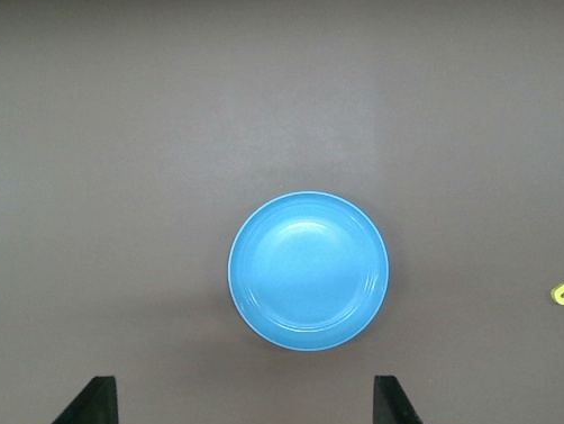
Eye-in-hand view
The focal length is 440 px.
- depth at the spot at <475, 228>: 560 mm
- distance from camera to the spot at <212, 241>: 554 mm
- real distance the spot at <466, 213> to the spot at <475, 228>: 23 mm
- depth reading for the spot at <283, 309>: 550 mm
